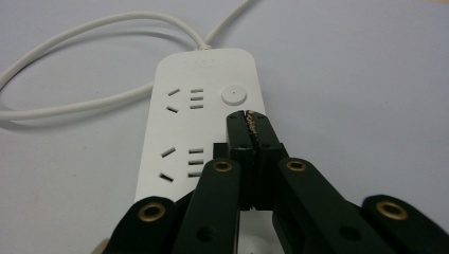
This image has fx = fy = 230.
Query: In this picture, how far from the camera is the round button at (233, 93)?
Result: Approx. 12.8 cm
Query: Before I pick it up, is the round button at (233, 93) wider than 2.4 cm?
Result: Nope
